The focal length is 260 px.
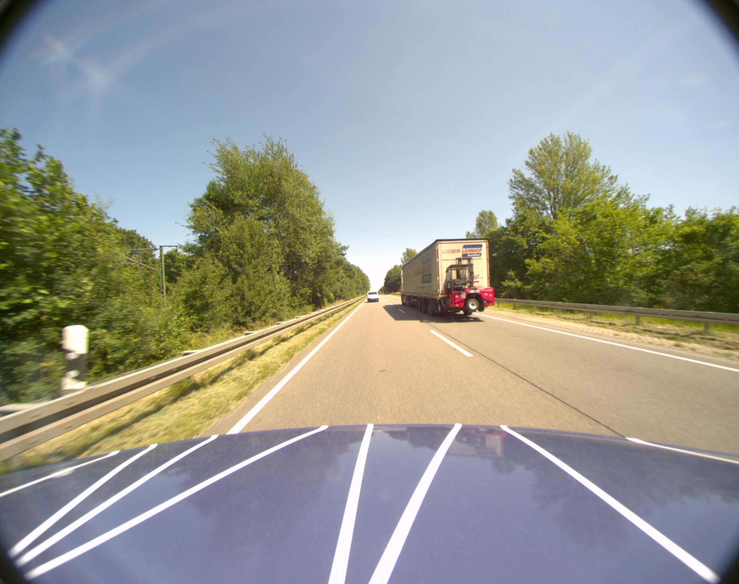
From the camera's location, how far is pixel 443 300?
11.9m

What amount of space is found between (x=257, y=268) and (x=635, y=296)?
19.2 meters

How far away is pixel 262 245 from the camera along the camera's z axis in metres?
13.6

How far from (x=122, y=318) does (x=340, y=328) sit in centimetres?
803

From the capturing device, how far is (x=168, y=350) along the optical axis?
6873 millimetres

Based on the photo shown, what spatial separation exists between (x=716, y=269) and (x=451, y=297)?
1185 centimetres

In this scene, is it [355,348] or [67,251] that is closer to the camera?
[67,251]

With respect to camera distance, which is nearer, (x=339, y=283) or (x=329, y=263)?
(x=329, y=263)

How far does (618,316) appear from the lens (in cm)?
1039

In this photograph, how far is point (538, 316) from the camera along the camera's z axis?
47.9 feet

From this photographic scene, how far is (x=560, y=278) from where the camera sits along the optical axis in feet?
65.3

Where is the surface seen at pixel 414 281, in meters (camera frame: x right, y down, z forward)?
(3.24, -1.04, 19.46)

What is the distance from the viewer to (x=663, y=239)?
44.7 feet

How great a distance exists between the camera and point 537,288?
2395 cm

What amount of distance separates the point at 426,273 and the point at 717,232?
13545 mm

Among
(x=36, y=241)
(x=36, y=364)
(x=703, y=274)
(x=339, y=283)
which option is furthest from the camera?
(x=339, y=283)

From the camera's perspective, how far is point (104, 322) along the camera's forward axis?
5.10 meters

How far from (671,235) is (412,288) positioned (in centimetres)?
1479

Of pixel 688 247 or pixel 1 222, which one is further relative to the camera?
pixel 688 247

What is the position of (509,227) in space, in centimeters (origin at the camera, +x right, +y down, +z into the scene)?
(1608, -778, 3014)

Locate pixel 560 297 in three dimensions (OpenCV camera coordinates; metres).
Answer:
(13.52, 0.19, 18.52)

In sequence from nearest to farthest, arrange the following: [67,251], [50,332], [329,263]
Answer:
1. [50,332]
2. [67,251]
3. [329,263]

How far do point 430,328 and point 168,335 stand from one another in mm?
8912
